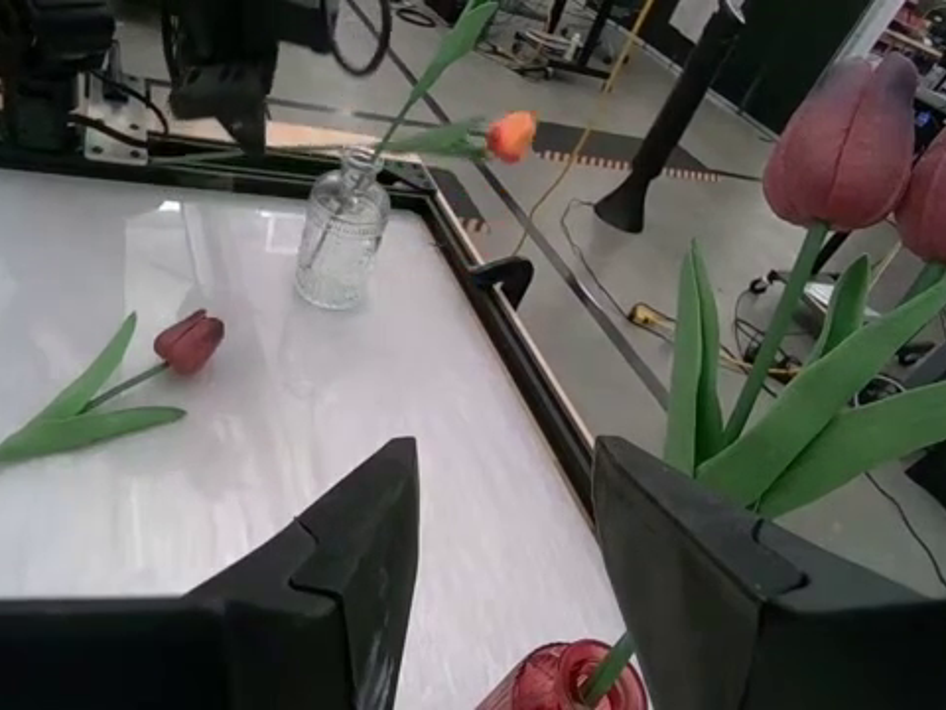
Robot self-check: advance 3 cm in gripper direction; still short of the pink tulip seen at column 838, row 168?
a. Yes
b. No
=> a
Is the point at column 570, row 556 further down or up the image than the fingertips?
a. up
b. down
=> b
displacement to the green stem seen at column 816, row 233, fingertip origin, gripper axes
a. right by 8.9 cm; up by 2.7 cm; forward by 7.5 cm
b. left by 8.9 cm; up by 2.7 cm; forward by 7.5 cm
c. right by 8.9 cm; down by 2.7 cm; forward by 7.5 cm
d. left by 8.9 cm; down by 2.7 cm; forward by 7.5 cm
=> a
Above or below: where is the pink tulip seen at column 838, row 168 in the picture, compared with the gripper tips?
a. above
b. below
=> a
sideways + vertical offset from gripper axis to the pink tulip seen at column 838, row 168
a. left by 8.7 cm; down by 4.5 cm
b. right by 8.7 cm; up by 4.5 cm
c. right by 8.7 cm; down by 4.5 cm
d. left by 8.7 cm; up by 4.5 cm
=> b
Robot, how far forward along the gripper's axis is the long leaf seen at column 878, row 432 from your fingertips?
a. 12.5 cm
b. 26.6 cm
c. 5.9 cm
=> c
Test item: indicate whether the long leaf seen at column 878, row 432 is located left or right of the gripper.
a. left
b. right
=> b
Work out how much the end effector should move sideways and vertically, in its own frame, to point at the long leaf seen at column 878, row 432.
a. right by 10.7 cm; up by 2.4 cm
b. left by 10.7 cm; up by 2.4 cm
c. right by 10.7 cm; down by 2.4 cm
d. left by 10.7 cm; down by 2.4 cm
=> c
